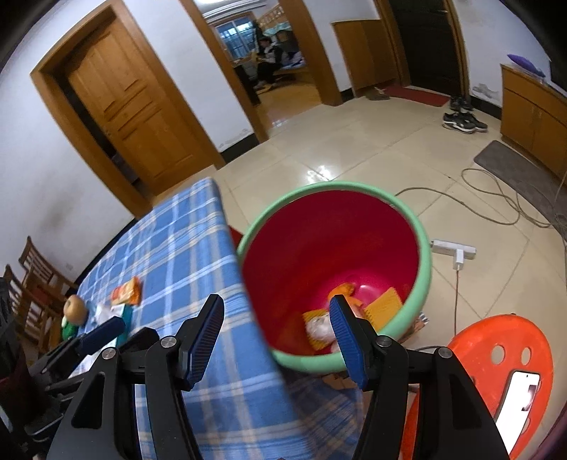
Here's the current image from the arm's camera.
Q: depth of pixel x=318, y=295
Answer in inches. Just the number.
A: 17.6
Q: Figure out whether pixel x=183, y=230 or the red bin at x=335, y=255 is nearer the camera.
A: pixel x=183, y=230
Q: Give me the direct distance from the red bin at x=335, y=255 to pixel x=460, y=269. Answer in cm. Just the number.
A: 58.1
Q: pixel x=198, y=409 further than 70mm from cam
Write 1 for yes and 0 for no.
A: 1
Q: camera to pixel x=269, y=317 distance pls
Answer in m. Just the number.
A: 0.333
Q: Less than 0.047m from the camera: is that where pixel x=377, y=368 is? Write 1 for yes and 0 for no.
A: 0
